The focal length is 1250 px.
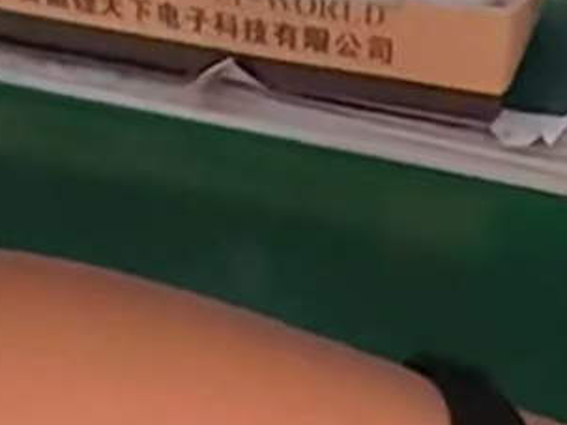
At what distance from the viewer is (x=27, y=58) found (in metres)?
0.86

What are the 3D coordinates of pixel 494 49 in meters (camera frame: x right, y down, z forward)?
(0.128, -0.098, 0.752)

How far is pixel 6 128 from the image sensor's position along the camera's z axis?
0.93 meters

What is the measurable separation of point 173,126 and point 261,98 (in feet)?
0.27

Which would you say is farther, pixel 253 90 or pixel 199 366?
pixel 253 90

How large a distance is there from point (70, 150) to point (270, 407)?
65.6 cm

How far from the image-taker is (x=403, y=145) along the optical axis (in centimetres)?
81.3

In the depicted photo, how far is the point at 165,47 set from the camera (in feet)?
2.71

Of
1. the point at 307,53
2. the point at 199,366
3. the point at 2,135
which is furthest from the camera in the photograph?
the point at 2,135

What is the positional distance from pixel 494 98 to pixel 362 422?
497mm

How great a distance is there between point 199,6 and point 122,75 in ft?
0.24

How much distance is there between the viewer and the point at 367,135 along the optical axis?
32.18 inches

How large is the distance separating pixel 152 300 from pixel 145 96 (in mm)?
562

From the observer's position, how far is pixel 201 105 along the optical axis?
827 mm

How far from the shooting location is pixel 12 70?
86.5cm

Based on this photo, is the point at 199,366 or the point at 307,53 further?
the point at 307,53

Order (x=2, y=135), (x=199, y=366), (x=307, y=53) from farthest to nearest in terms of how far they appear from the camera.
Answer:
(x=2, y=135) > (x=307, y=53) > (x=199, y=366)

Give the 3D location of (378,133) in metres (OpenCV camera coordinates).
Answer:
(0.062, -0.051, 0.813)

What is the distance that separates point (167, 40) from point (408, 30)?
16.4 cm

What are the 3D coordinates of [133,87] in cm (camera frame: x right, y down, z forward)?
(-10.0, -8.4, 83.5)

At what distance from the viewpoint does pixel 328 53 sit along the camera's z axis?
0.79 metres

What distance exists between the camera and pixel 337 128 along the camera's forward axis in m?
0.82
